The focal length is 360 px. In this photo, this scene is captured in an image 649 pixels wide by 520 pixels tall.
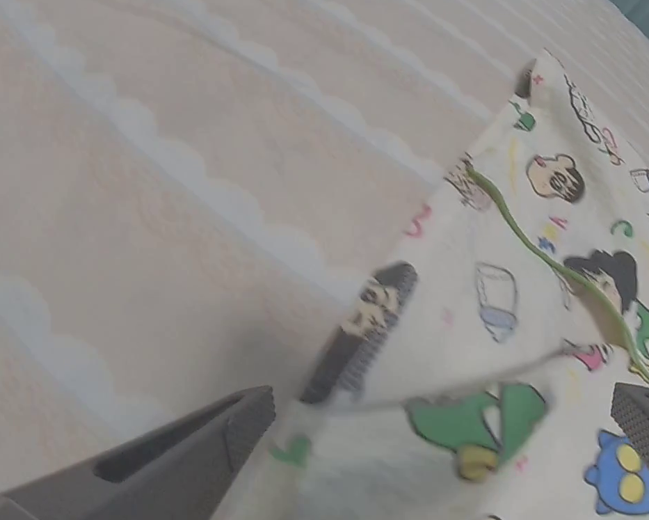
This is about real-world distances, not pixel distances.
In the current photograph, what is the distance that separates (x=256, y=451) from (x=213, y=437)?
0.035m

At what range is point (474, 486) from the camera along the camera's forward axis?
0.367 ft

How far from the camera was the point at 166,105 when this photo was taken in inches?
5.88

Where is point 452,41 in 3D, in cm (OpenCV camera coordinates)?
(9.0, -16.8, 23.3)

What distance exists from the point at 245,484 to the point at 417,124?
0.178 meters

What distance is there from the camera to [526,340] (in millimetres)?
141

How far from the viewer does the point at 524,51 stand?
267 mm

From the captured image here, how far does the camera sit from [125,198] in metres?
0.131

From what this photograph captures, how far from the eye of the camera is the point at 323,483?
0.346 feet

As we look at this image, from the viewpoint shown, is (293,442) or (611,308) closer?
(293,442)

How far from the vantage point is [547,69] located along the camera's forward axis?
0.200m

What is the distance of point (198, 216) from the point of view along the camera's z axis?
0.135 metres

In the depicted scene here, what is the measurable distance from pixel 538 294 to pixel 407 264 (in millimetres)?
69

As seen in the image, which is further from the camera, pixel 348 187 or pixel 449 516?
pixel 348 187

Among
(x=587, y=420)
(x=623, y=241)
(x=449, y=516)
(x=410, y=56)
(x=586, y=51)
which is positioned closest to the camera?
(x=449, y=516)

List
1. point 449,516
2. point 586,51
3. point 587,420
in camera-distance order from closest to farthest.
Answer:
point 449,516 < point 587,420 < point 586,51

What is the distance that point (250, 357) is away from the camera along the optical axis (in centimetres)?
12.1

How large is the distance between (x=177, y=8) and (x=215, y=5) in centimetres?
2.2

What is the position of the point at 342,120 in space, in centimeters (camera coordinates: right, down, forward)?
(0.7, -6.8, 17.1)

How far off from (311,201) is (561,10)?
542 millimetres

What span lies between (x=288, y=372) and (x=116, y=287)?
6.2cm

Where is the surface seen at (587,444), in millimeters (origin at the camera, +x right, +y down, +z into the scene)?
(108, 87, 123)

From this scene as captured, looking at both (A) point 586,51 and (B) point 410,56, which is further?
(A) point 586,51
